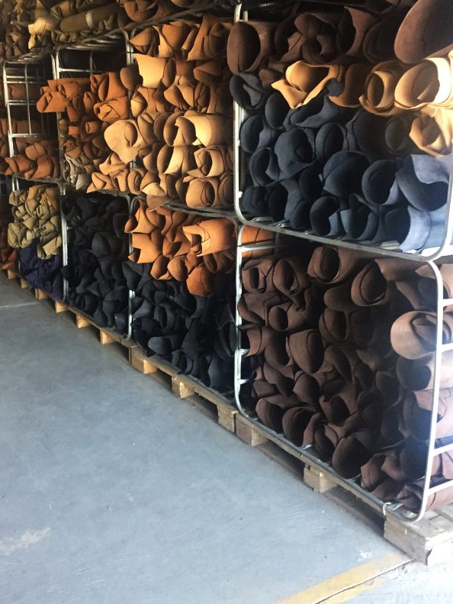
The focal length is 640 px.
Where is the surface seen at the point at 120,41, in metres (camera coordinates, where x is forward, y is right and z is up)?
(4.76, -0.80, 1.96)

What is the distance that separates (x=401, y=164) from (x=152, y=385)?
2312mm

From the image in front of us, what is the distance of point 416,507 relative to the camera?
2543 mm

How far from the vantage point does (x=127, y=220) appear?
4472 millimetres

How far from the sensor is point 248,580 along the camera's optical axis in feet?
7.95

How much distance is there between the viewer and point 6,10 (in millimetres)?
6142

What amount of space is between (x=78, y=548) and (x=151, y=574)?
343 millimetres

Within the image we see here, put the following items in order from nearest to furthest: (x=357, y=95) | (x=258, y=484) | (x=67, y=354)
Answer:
(x=357, y=95) < (x=258, y=484) < (x=67, y=354)

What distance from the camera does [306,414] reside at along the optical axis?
3068mm

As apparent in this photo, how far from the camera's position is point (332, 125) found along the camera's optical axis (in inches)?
103

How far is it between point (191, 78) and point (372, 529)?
8.07 feet

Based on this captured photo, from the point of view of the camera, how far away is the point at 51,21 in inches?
212

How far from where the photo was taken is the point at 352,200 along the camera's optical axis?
101 inches

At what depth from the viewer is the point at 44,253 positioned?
5654 millimetres

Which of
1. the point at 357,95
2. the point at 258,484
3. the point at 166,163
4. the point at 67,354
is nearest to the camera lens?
the point at 357,95

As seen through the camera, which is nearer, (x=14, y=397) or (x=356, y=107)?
(x=356, y=107)

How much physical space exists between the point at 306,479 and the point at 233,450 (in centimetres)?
47

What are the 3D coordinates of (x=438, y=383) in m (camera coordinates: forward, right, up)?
(2.32, 0.75, -0.29)

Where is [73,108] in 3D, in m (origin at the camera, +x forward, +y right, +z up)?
(4.76, -1.15, 1.46)

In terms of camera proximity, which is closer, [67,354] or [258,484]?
[258,484]

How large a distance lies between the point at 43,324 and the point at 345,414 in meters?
3.17

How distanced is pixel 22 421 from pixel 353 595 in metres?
2.11

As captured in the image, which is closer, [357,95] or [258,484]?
[357,95]
